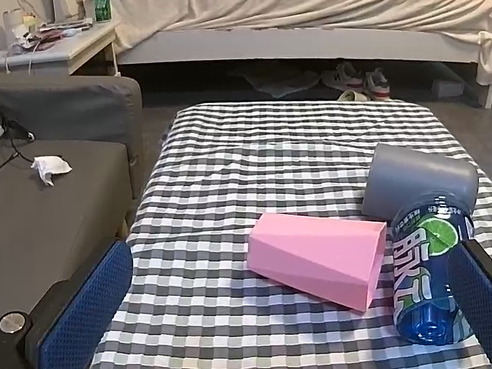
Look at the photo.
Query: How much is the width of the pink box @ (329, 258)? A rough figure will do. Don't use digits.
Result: Six centimetres
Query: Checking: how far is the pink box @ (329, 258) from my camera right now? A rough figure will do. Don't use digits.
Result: Twenty-five centimetres
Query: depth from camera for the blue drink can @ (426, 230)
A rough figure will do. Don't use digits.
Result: Twenty-six centimetres
